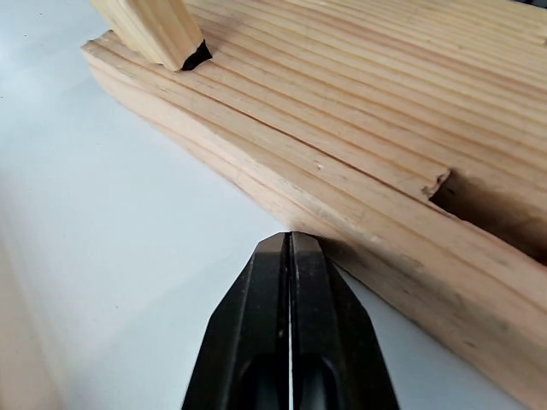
[request] Range to point (x=158, y=149)? Tell me briefly.
[reply] 5.1in.
[request] Depth to point (x=179, y=170), please. Answer in a sentence.
[reply] I'd estimate 4.8in.
[request] Please tell me the depth of point (x=108, y=352) as seen from the camera. Answer in a sentence.
[reply] I'd say 3.4in.
[request] is point (x=109, y=49) closer than 3in to the camera
(yes/no)
[reply] no
[request] distance camera point (x=230, y=265)
Tell me briefly.
[reply] About 3.8in.
[request] Estimate depth: point (x=132, y=32). Answer in a sentence.
[reply] Point (x=132, y=32) sits about 4.2in away.
[request] How far is point (x=351, y=127) from me, looking through this camera? Answer in a sentence.
[reply] It's roughly 3.5in from the lens.
